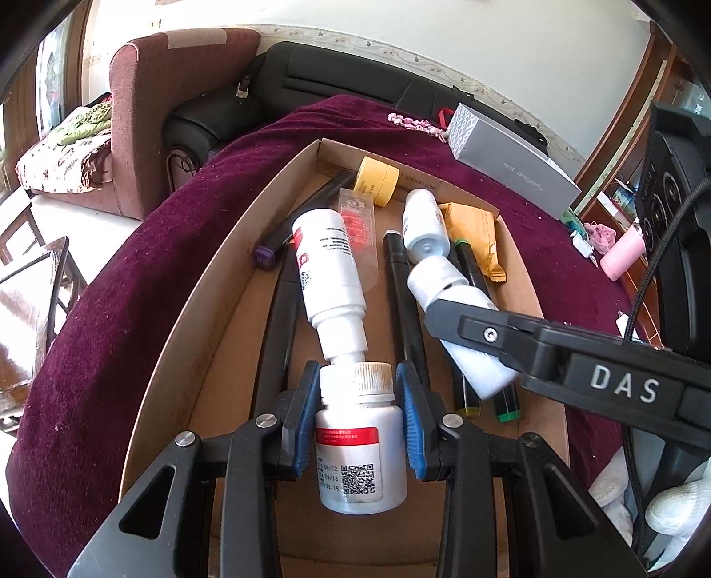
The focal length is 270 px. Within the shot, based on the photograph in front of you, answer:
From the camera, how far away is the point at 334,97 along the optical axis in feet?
1.573

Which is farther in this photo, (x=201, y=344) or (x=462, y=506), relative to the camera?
(x=201, y=344)

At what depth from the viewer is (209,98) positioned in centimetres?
86.2

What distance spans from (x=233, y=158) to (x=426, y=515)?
0.303 m

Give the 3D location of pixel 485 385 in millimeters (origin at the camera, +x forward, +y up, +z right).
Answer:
(112, -39, 59)

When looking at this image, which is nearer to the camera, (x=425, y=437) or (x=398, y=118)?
(x=425, y=437)

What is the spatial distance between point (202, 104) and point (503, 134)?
3.904ft

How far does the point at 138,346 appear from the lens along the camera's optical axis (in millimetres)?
100

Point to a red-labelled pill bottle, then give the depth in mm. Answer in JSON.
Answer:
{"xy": [360, 449], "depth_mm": 81}

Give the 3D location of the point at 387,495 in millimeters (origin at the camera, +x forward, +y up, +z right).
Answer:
(76, -67, 11)

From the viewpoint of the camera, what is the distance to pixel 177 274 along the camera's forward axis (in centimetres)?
13.0

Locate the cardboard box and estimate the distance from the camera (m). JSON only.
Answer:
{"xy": [187, 329], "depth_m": 0.092}

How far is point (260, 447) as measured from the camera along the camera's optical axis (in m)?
0.065

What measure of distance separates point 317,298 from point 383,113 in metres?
0.554

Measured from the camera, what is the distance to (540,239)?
0.353 m

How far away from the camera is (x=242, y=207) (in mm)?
180

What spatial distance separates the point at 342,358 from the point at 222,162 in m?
0.214

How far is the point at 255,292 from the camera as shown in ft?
0.475

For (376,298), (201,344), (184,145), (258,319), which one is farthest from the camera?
(184,145)
